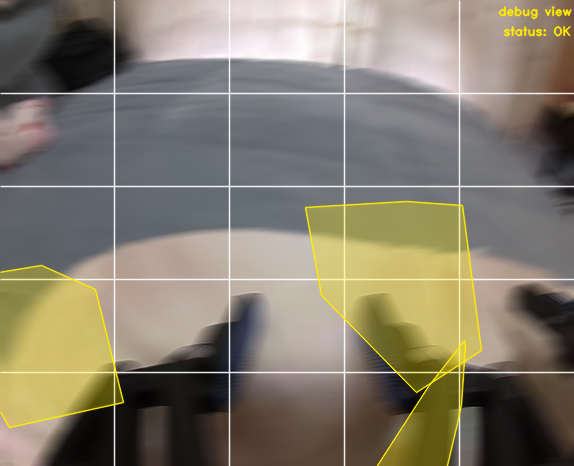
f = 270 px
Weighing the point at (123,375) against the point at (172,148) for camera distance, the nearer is the point at (123,375).
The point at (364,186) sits 32 cm from the camera.
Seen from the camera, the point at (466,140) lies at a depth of 47 cm.
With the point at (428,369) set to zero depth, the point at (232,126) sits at 32 cm.
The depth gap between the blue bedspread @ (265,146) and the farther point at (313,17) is 39 cm.
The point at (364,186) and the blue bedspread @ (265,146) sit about 14 cm from each other.
